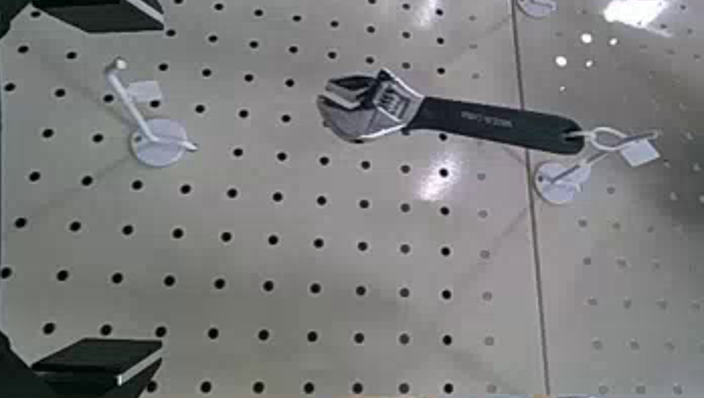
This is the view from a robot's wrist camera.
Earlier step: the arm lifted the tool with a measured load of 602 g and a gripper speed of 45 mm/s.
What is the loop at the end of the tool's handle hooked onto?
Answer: A white hook on the board
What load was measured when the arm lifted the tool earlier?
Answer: 602 g
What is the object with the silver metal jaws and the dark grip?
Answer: It is an adjustable wrench.
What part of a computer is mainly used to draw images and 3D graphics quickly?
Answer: The graphics card (GPU)
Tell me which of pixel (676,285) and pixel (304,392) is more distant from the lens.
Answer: Pixel (676,285)
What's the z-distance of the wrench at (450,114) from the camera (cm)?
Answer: About 22.6 cm
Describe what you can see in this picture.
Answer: An adjustable wrench with a black handle is attached by a loop to a white hook on a pale board full of holes. Another white hook on the left has nothing hanging on it, and part of a third shows at the top. Two dark gripper fingers reach in from the left edge.
